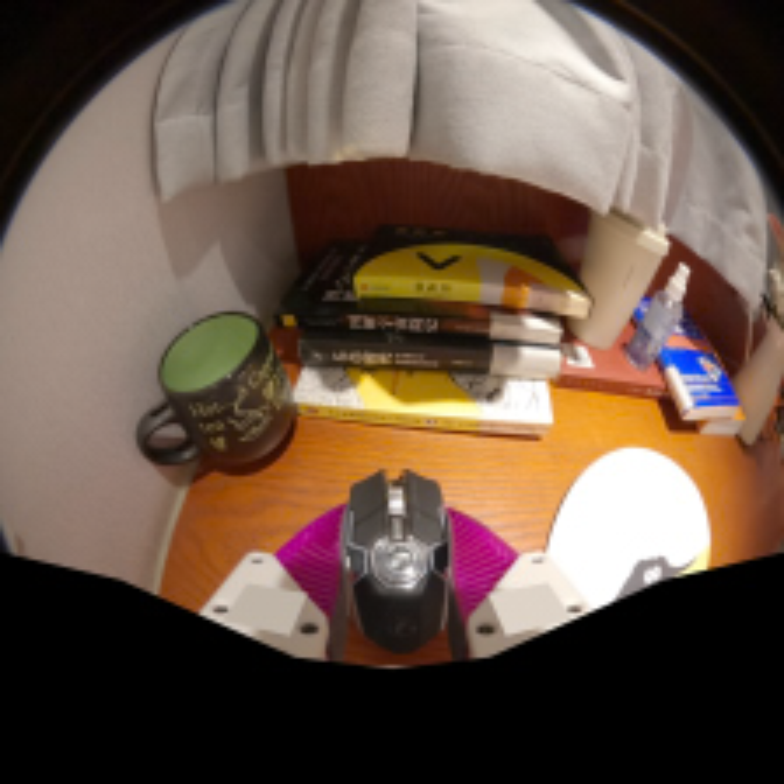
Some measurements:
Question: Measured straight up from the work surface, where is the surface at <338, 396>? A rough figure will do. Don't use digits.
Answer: twenty-one millimetres

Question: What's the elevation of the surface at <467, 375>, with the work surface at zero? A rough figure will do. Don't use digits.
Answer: twenty-nine millimetres

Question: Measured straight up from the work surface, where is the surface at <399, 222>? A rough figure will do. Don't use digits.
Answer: ninety millimetres

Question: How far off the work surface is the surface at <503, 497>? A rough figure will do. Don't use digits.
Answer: zero millimetres

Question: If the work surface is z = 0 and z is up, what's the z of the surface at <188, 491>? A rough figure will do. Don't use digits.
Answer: zero millimetres

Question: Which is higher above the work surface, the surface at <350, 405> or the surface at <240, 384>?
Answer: the surface at <240, 384>

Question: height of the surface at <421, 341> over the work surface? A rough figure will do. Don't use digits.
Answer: fifty-four millimetres

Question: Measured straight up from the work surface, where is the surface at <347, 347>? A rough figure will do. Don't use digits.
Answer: forty-eight millimetres

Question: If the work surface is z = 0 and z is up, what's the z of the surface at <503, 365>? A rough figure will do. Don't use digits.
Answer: forty-four millimetres

